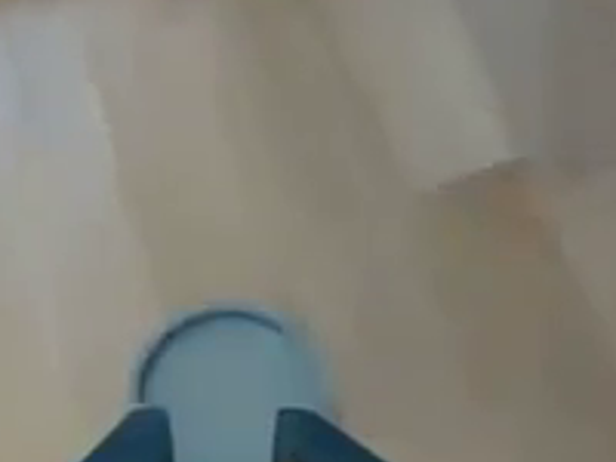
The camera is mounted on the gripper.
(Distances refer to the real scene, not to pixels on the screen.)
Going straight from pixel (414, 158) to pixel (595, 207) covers 7 cm.
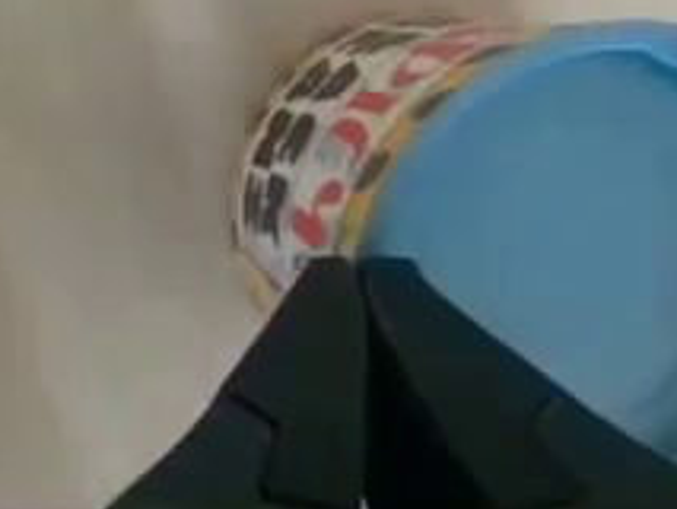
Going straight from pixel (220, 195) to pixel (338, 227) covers 5 cm.
